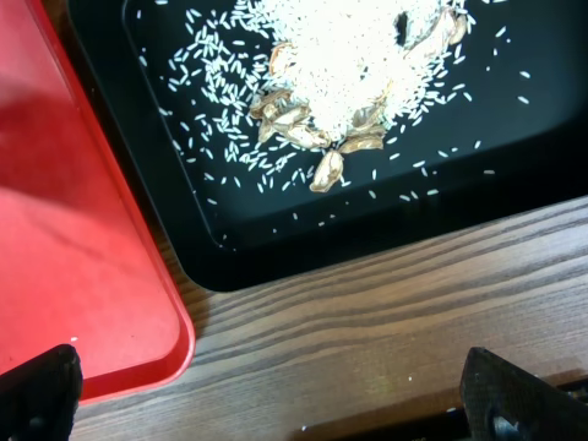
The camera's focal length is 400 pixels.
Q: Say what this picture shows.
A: A black tray holding a pile of white rice-like grains and some brown husk-like pieces sits beside a red tray on a wooden surface.
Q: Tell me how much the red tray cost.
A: I can't tell the red tray's price from the photo.
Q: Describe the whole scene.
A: Two trays rest on a wood-grain surface, a red one on the left that looks empty in the part that's visible and a black one at the top. The black tray holds a heap of white, rice-like grains with brown, husk-like pieces around it, and some grains are scattered across the tray. Dark gripper tips show in the two bottom corners.
Q: How distant is the black tray at (x=569, y=135) from pixel (x=108, y=42)? (Unit: cm) Reply in plain English.
A: Looks like 26.1 centimetres.
Q: How far away from the viewer does the black tray at (x=569, y=135) sit? (Unit: cm) Reply in plain English.
A: 23.4 centimetres or so.
